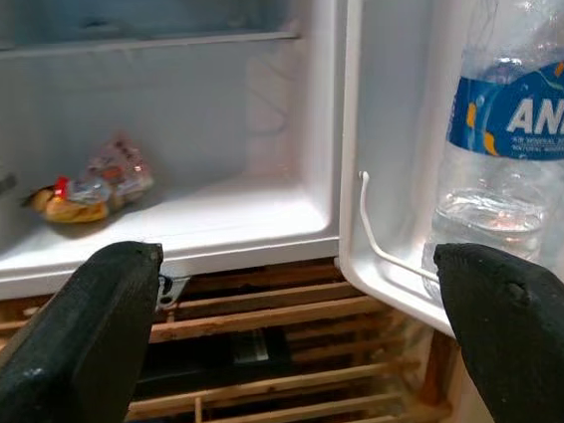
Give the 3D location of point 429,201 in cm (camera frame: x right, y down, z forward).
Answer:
(10.1, -0.7, 27.8)

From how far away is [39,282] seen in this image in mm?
391

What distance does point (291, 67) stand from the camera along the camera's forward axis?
481mm

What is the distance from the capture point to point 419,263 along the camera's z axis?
0.273 metres

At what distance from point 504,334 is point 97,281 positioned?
75mm

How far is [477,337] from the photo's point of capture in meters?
0.085

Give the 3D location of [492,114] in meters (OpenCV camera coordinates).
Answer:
(0.097, -0.045, 0.188)

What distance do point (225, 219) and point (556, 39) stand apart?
1.139 ft

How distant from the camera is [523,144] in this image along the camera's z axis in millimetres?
189

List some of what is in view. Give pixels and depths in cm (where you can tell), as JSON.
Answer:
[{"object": "water bottle", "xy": [510, 149]}, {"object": "door shelf", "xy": [390, 270], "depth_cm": 27.2}]

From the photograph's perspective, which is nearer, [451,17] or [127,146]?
[451,17]

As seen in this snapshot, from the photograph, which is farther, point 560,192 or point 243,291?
point 243,291

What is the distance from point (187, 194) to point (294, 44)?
0.742 feet

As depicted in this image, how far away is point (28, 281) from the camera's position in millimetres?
388

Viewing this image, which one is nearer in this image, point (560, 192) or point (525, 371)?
point (525, 371)

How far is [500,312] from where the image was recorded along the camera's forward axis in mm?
76

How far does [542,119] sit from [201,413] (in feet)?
1.617

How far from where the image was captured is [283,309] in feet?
1.318
